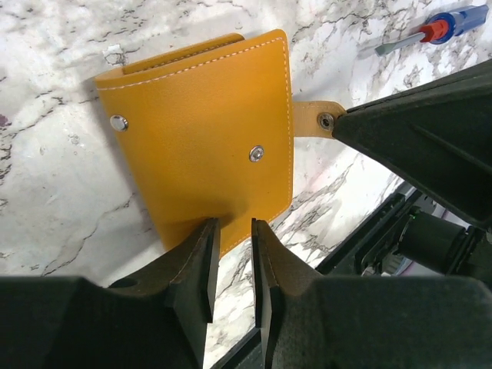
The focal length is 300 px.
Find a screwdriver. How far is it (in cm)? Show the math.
Location: (443, 26)
Endpoints: (427, 20), (438, 43)
Size in pixels = √((438 - 427)² + (43 - 20)²) = 25 px
Physical size ≈ 2.2 cm
Distance = focal length · physical size / size in pixels = 300 · 2.2 / 25 = 26.4 cm
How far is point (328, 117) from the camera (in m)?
0.158
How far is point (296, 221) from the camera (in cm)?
23.2
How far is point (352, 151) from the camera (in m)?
0.251
